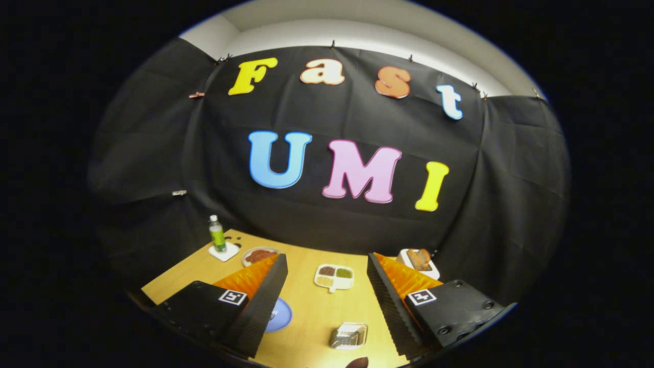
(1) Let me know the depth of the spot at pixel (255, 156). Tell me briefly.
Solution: Looks like 77.3 cm.
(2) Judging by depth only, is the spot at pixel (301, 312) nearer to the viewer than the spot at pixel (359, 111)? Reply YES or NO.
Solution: YES
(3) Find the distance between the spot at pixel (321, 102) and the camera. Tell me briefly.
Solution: I'd estimate 70.1 cm.
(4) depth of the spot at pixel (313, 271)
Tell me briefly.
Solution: Roughly 64.3 cm from the viewpoint.
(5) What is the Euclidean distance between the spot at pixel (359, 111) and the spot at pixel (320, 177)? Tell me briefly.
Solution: Around 41.3 cm, point to point.
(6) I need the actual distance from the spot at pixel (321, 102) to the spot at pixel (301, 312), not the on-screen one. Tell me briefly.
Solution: It comes to 98.4 cm.
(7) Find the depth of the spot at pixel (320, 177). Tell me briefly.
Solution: The depth is 78.9 cm.
